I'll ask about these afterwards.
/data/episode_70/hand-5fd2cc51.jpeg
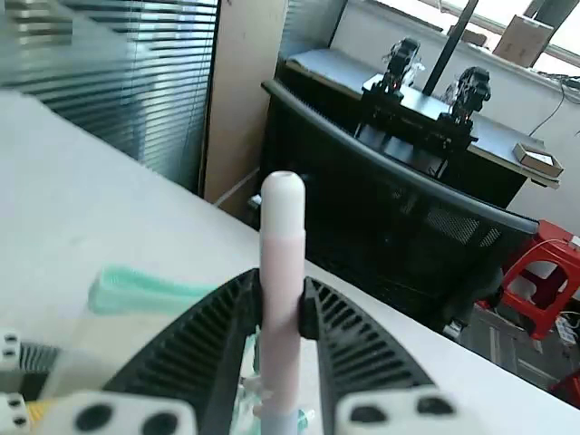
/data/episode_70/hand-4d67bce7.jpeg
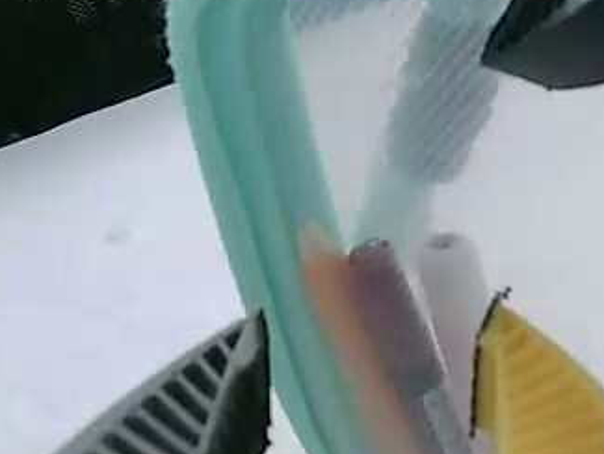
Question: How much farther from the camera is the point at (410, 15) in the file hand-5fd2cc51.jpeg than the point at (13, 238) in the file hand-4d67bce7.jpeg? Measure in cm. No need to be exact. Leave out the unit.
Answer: 145

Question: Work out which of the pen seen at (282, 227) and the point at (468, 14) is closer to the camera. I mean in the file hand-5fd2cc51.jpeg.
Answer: pen seen at (282, 227)

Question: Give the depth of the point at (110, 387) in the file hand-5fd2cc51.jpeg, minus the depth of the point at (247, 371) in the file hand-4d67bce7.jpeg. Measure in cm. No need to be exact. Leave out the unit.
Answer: -3

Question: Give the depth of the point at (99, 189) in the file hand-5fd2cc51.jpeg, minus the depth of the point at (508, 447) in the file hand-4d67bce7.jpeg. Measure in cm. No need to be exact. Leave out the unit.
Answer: 53

